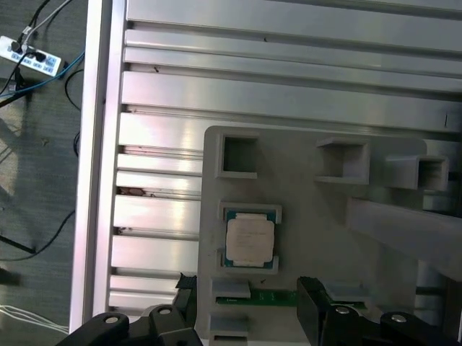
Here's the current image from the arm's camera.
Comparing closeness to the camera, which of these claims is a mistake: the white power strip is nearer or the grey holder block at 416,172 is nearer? the white power strip is nearer
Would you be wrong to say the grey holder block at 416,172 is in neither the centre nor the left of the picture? no
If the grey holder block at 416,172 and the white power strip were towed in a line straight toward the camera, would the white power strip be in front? no
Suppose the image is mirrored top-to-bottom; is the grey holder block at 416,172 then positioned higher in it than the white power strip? yes
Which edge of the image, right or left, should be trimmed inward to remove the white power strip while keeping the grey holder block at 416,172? left
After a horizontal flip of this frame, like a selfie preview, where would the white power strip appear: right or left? right
